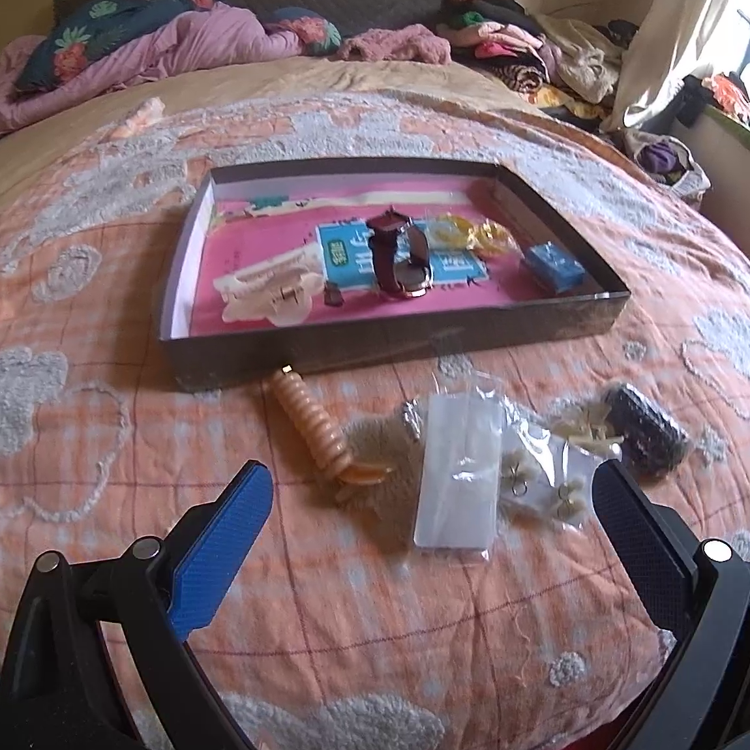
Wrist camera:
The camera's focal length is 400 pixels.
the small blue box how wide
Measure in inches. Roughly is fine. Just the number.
2

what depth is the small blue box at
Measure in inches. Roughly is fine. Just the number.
11

